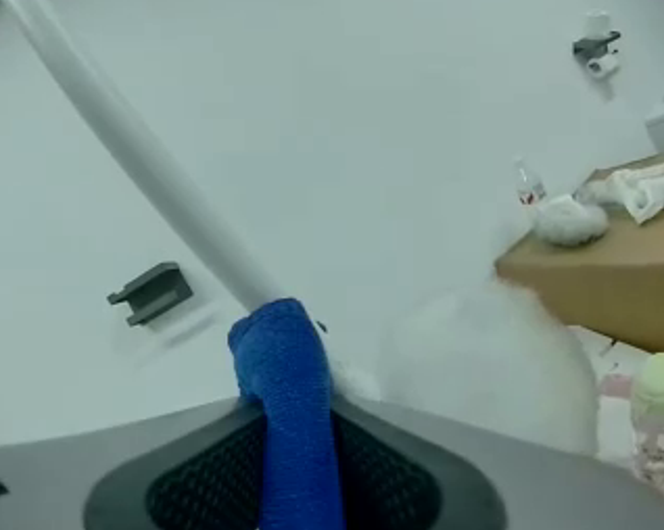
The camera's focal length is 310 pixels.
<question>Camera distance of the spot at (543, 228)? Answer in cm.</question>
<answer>70.0 cm.</answer>
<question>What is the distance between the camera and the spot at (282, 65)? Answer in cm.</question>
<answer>78.8 cm.</answer>
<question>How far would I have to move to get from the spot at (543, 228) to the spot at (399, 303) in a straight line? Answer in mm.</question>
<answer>411 mm.</answer>
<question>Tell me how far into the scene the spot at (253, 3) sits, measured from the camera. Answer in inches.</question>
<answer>30.5 in.</answer>
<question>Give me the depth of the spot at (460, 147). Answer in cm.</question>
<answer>85.3 cm.</answer>
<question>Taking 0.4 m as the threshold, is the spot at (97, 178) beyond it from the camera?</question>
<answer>Yes.</answer>
